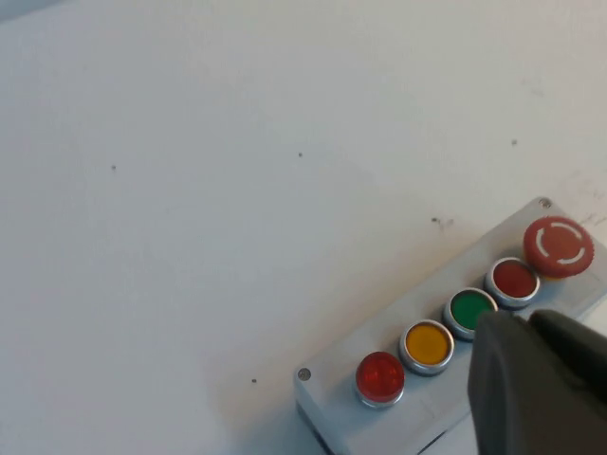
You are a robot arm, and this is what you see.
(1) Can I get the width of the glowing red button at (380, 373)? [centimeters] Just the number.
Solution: 2.5
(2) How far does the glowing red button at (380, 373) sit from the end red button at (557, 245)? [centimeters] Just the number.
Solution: 13.0
